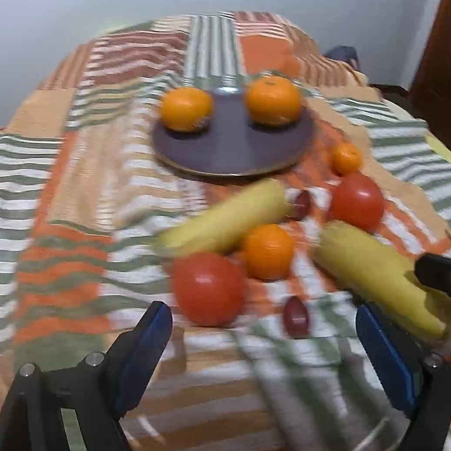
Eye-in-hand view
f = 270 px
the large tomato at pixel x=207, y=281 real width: 4.2 cm
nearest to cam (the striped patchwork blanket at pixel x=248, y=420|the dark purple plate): the striped patchwork blanket
